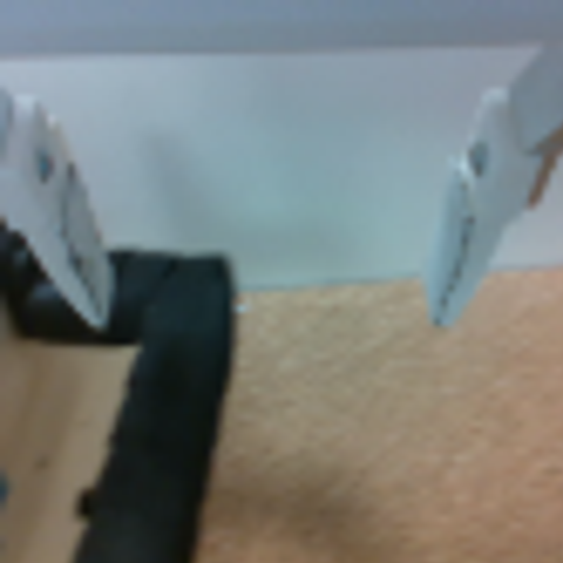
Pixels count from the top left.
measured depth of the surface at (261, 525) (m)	0.323
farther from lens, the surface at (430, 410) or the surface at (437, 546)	surface at (430, 410)
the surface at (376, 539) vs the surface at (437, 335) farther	surface at (437, 335)
